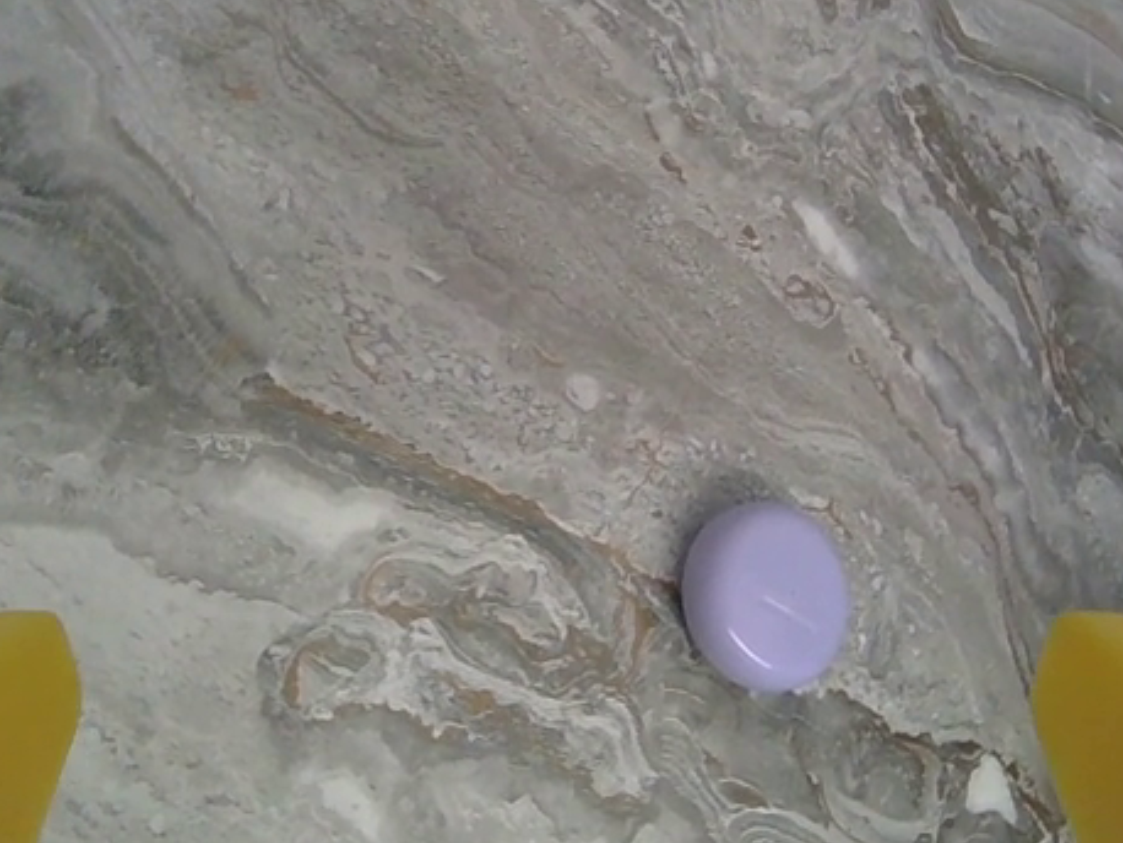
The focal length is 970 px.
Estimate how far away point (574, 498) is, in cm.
25.7
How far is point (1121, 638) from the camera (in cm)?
8.5
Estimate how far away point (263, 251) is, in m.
0.237
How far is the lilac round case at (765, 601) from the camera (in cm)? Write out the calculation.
Real size ≈ 4.9 cm
Edges: (765, 501), (765, 692)
Apparent size = 692 − 501 = 191 px
Distance from the camera = focal length × real size / apparent size = 970 × 4.9 / 191 = 24.9 cm
